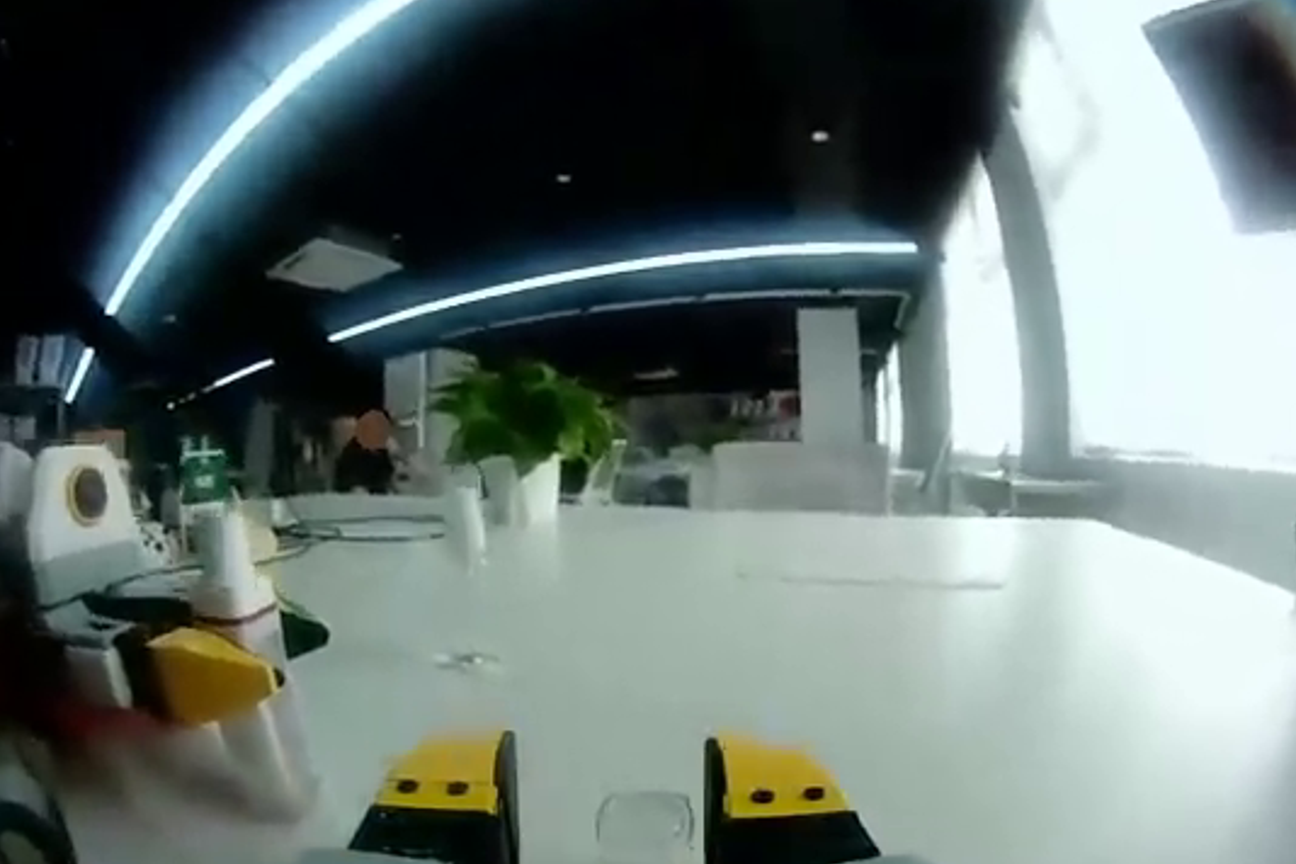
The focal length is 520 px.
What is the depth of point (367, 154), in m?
2.26
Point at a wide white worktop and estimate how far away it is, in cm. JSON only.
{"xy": [996, 673], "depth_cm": 25.1}
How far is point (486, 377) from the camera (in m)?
0.90
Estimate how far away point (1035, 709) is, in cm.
19.7
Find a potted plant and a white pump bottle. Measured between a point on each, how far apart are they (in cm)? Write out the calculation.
Potted plant: pixel (523, 418), depth ≈ 89.1 cm
White pump bottle: pixel (265, 756), depth ≈ 13.3 cm
Difference across the image ≈ 23.7 cm
Depth difference = 89.1 - 13.3 = 75.8 cm
Straight-line distance = sqrt(difference across the image^2 + depth difference^2) = sqrt(23.7^2 + 75.8^2) = 79.4 cm
